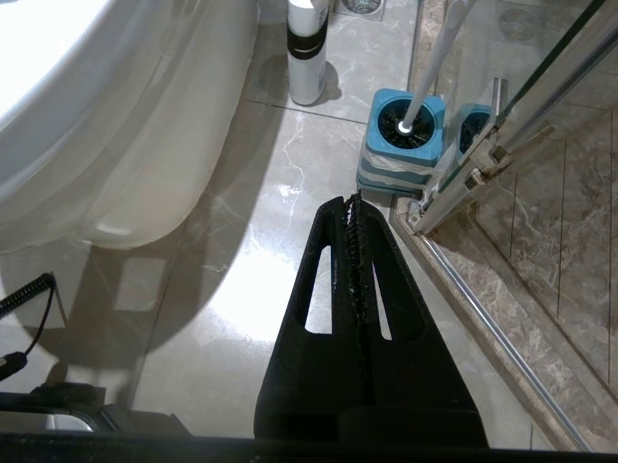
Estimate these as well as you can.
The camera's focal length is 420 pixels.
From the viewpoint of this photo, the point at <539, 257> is 65 cm away.
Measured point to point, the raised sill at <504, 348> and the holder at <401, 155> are 31 cm apart.
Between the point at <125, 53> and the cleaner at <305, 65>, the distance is 37 cm.
